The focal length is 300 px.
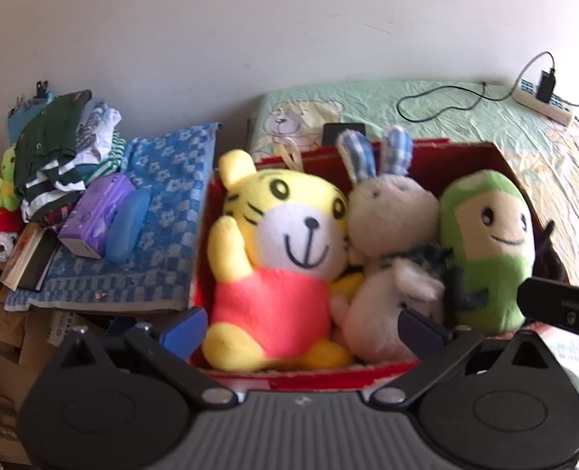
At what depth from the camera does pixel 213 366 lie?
0.560ft

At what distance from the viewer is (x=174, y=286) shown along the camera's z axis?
380 millimetres

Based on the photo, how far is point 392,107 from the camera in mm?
504

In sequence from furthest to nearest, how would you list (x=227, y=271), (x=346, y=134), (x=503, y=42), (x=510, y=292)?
(x=503, y=42), (x=346, y=134), (x=227, y=271), (x=510, y=292)

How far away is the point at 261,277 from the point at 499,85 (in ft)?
2.388

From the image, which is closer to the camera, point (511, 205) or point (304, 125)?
point (511, 205)

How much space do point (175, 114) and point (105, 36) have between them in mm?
285

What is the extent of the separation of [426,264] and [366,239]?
1.98 inches

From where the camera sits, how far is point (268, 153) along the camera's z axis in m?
0.478

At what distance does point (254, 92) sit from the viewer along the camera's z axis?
613mm

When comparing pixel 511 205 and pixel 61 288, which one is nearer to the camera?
pixel 511 205

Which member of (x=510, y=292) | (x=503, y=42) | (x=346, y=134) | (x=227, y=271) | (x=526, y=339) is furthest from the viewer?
(x=503, y=42)

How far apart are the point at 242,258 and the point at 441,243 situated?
0.148 meters

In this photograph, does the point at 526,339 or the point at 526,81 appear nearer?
the point at 526,339

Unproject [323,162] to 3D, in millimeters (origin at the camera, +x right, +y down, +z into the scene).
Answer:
(31, -66, 263)

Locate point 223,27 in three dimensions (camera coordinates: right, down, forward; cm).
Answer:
(-14.1, -42.0, 47.9)

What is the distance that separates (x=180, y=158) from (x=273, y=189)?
15.78 inches

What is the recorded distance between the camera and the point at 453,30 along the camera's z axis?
1.443ft

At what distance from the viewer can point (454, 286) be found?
15.2cm

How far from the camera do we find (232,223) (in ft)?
0.662

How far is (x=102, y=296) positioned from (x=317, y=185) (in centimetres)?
38.2

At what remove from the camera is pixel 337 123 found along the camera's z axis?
0.477 metres

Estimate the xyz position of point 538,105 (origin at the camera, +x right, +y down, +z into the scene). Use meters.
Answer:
(0.551, -0.296, 0.431)
